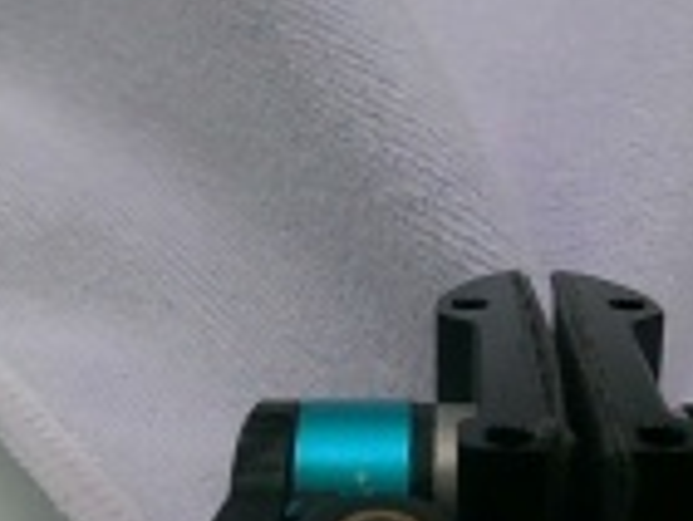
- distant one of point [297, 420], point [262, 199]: Point [262, 199].
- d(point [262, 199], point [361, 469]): 68 millimeters.
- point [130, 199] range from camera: 160 millimeters.
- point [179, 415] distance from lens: 141 millimeters.
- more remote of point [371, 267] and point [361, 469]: Point [371, 267].
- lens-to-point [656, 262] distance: 150 millimeters.
